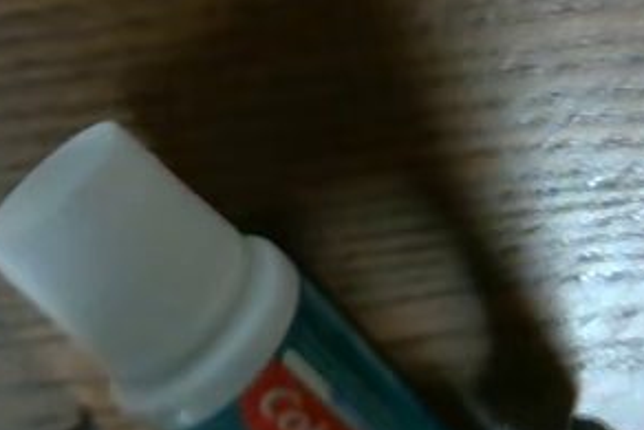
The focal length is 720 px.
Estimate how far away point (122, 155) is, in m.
0.06
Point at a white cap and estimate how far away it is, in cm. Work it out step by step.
Position in the image: (104, 239)
Edges: (33, 172), (210, 337)
Apparent size = √((210 - 33)² + (337 - 172)²) = 242 px
True size ≈ 2.1 cm
Distance from the camera = focal length · true size / apparent size = 720 · 2.1 / 242 = 6.2 cm
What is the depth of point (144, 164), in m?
0.06
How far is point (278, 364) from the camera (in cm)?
6.4
